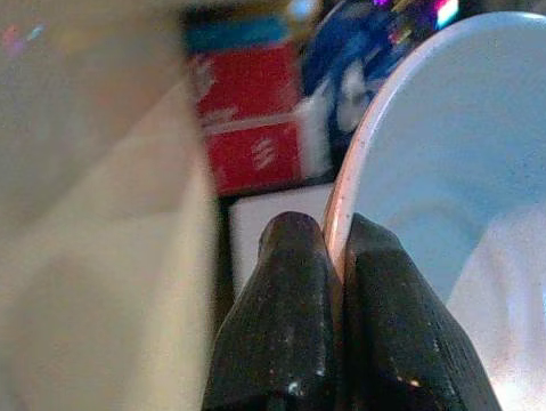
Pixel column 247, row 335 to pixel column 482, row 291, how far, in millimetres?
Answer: 115 mm
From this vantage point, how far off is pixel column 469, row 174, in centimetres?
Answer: 14.7 cm
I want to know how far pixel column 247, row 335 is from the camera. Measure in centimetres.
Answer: 6.4 cm
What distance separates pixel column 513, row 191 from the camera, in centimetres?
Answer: 15.2 cm
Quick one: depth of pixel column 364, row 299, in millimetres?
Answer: 69 mm
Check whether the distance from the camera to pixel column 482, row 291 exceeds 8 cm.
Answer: yes
